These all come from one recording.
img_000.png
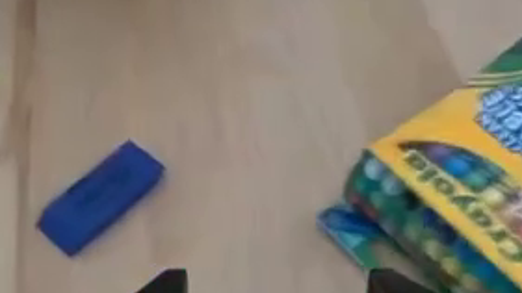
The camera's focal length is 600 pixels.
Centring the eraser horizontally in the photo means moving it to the right.
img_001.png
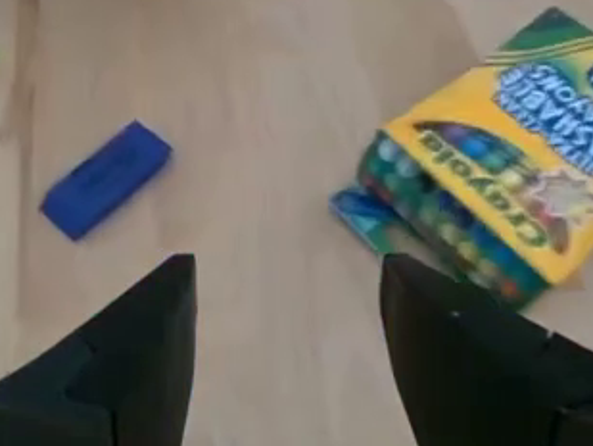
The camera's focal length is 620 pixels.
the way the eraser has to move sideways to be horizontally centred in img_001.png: right.
